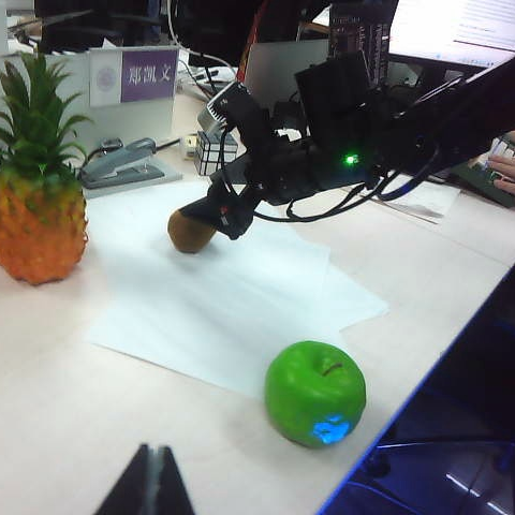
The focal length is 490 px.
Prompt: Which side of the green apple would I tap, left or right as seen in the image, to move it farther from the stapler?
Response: left

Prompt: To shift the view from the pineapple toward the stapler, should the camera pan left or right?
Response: right

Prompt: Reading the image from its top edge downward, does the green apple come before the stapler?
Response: no

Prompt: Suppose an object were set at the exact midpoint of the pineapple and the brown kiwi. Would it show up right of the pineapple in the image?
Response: yes

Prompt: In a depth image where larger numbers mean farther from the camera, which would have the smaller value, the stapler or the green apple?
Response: the green apple

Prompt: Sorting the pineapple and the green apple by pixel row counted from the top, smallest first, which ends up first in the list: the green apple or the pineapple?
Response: the pineapple

